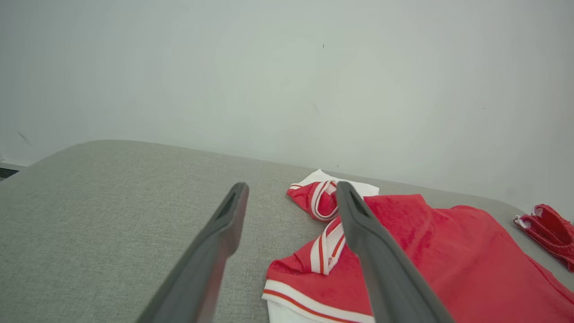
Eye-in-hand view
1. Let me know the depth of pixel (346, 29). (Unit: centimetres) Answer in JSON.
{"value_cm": 57.6}
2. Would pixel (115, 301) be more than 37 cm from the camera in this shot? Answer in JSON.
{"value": false}
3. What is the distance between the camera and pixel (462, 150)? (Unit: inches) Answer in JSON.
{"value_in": 29.9}
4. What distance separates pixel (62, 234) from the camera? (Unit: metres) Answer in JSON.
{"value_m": 0.212}
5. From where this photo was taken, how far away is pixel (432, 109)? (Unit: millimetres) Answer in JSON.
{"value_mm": 684}
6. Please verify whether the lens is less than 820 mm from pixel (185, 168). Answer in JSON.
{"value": true}
